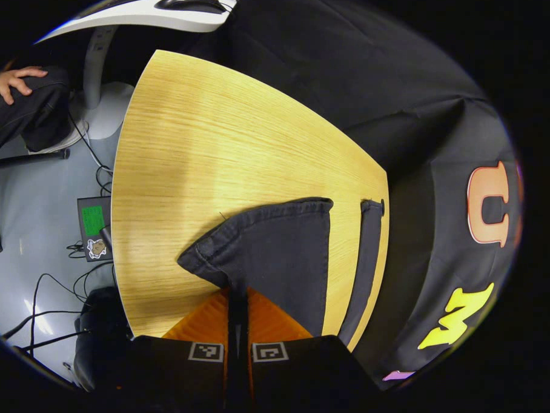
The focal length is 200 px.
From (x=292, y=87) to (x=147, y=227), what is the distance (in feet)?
2.587

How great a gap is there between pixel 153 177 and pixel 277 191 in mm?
116

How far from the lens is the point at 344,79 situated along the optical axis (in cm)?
53.5

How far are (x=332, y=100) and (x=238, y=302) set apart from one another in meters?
0.794

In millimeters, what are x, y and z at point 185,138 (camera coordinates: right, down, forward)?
(-63, -57, 121)

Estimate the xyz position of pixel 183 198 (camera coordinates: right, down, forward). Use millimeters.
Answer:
(-61, -7, 120)

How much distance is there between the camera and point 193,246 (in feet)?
0.392

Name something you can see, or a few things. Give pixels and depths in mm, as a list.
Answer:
- cuff [272, 252]: 174 mm
- table [194, 143]: 127 mm

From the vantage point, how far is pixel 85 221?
29.8 centimetres

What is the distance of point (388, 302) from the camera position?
0.614 metres

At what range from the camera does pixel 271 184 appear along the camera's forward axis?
0.184 meters

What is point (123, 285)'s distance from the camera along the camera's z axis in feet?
0.273

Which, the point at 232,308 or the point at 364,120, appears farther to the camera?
the point at 364,120

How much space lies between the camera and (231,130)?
0.152 m

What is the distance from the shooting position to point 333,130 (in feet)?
1.020

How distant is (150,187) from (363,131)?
82.1 cm

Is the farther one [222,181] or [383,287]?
[383,287]

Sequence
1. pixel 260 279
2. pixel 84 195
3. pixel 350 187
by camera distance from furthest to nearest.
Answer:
pixel 84 195 → pixel 350 187 → pixel 260 279
